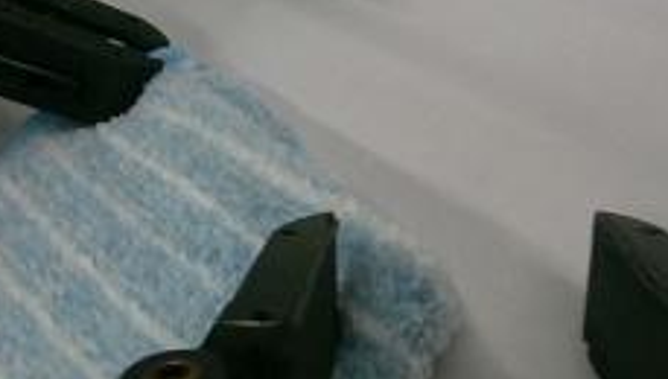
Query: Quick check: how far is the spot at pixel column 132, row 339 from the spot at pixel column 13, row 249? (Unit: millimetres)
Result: Roughly 56 mm in a straight line.
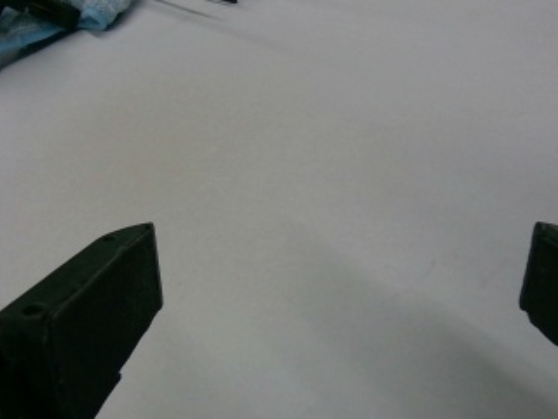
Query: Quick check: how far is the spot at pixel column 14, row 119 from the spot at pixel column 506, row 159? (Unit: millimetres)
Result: Roughly 354 mm in a straight line.
